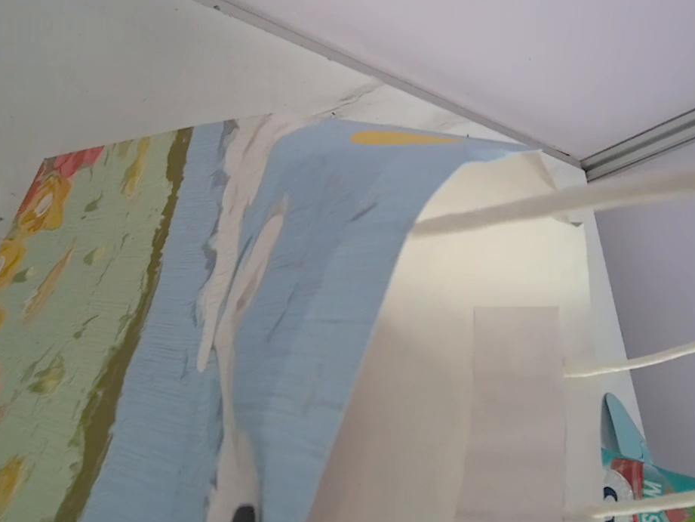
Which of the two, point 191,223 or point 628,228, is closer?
point 191,223

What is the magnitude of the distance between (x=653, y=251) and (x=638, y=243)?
0.85 inches

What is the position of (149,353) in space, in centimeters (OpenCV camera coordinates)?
(-5.7, 2.4, 13.8)

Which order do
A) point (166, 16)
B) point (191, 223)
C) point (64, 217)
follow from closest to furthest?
point (191, 223), point (64, 217), point (166, 16)

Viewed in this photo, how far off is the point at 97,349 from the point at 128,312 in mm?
15

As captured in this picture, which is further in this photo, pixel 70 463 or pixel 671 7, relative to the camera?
pixel 671 7

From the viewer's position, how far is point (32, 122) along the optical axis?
32.1cm

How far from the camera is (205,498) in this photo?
10.0 cm

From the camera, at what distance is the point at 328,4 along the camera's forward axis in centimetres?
51.0

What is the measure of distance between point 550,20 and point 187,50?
1.276 ft

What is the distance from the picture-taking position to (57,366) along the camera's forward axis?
0.16m

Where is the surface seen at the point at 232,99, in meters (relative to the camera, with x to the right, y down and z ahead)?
(-0.104, -0.135, 0.439)

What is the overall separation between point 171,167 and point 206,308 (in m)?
0.07

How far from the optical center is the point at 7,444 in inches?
6.12

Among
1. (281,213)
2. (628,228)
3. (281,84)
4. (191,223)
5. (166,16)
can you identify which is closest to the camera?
(281,213)

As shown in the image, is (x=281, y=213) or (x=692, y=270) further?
(x=692, y=270)

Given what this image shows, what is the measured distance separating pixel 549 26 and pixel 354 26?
0.701 feet

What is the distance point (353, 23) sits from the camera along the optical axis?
538 millimetres

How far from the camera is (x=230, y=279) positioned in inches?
5.06

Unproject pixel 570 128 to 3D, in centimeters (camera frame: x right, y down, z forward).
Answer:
(31.2, -18.0, 78.5)

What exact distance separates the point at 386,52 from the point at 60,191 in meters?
0.44

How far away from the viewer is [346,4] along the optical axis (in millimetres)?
514

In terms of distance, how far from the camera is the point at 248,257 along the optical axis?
0.418 feet
